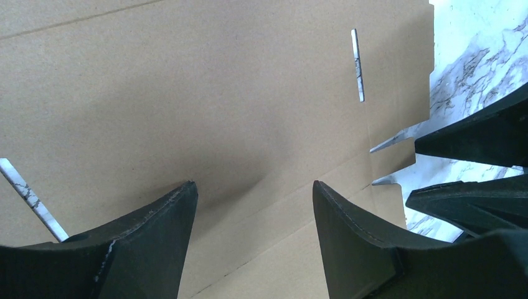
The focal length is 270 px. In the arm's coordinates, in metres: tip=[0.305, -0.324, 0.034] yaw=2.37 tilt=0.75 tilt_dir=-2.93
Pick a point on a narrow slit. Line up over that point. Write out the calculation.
Narrow slit: at (354, 31)
Where the gripper would land: (240, 176)
Error right in the picture: about 0.080 m
Error up in the picture: about 0.087 m
Picture right, in the arm's axes = (cos(yaw), sin(yaw)) = (cos(2.37), sin(2.37)) = (-0.717, 0.697)
Picture up, in the arm's axes = (-sin(yaw), cos(yaw)) = (-0.697, -0.717)
Move = error right * picture right + error up * picture up = 0.080 * (-0.717, 0.697) + 0.087 * (-0.697, -0.717) = (-0.118, -0.007) m
Goal = tip + move = (0.305, -0.324) + (-0.118, -0.007) = (0.187, -0.331) m
Distance to move = sqrt((-0.118)^2 + (-0.007)^2) = 0.118 m
Lined up to begin with (within 0.02 m)? 0.118 >= 0.02, so no
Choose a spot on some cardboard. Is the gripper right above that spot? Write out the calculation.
Cardboard: at (164, 93)
Where the gripper would land: (240, 176)
Error right in the picture: about -0.040 m
Error up in the picture: about 0.051 m
Picture right, in the arm's axes = (cos(yaw), sin(yaw)) = (cos(2.37), sin(2.37)) = (-0.717, 0.697)
Picture up, in the arm's axes = (-sin(yaw), cos(yaw)) = (-0.697, -0.717)
Move = error right * picture right + error up * picture up = -0.040 * (-0.717, 0.697) + 0.051 * (-0.697, -0.717) = (-0.007, -0.064) m
Goal = tip + move = (0.305, -0.324) + (-0.007, -0.064) = (0.298, -0.388) m
Distance to move = sqrt((-0.007)^2 + (-0.064)^2) = 0.064 m
Lined up (within 0.02 m)? 0.064 >= 0.02, so no
